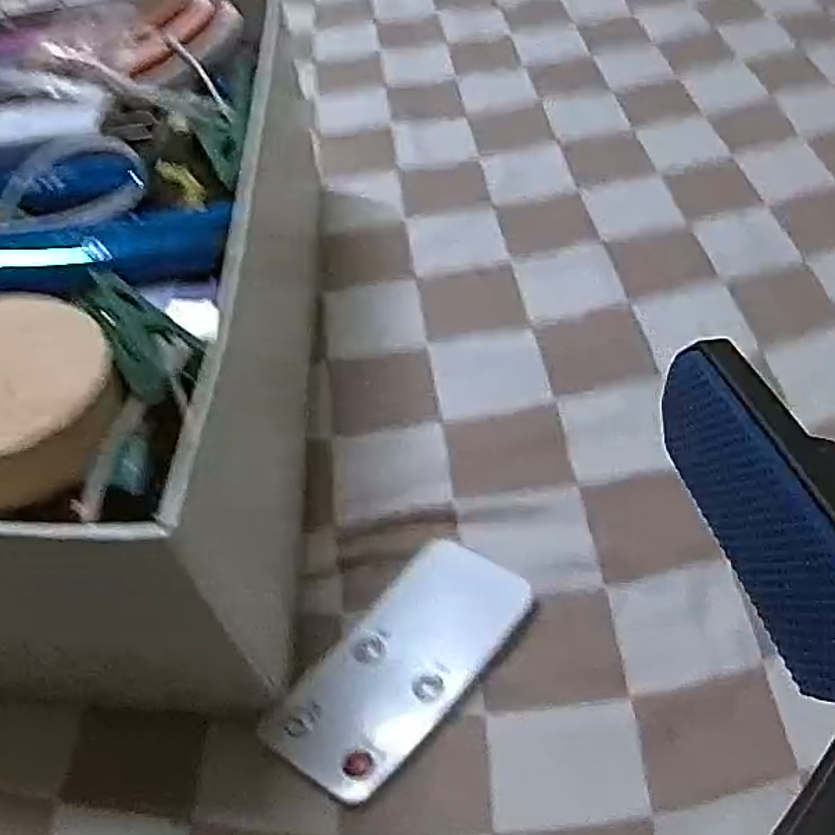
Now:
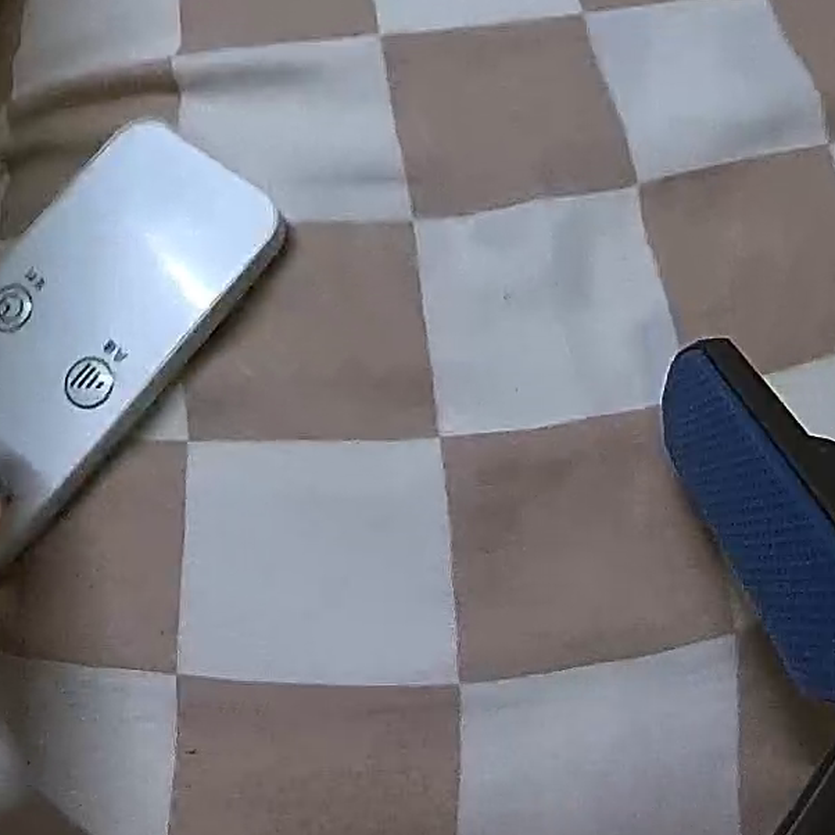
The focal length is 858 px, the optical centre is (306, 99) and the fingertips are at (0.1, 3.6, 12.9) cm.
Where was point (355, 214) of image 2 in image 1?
[572, 586]
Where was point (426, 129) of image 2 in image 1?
[609, 536]
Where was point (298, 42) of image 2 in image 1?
[528, 490]
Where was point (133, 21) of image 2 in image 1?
[418, 477]
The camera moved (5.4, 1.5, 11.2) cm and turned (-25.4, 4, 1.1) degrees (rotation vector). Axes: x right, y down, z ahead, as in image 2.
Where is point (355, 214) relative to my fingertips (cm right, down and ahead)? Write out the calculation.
Same point in image 1: (572, 586)
Lens distortion: too large to triangulate
Depth ≈ 14.4 cm
Right of the camera = (x - centre x) × depth / focal length = (355 - 306) × 14.4 / 858 = 0.8 cm
Down from the camera = (y - centre y) × depth / focal length = (214 - 99) × 14.4 / 858 = 1.9 cm
From the fingertips = (right, down, depth) - fingertips = (0.8, 1.9, 14.4) - (0.1, 3.6, 12.9) = (0.7, -1.7, 1.5) cm
Between the fingers? no
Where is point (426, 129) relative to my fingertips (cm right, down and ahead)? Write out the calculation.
Same point in image 1: (609, 536)
Lens distortion: too large to triangulate
Depth ≈ 15.1 cm
Right of the camera = (x - centre x) × depth / focal length = (426 - 306) × 15.1 / 858 = 2.1 cm
Down from the camera = (y - centre y) × depth / focal length = (129 - 99) × 15.1 / 858 = 0.5 cm
From the fingertips = (right, down, depth) - fingertips = (2.1, 0.5, 15.1) - (0.1, 3.6, 12.9) = (2.0, -3.1, 2.2) cm
Between the fingers? no
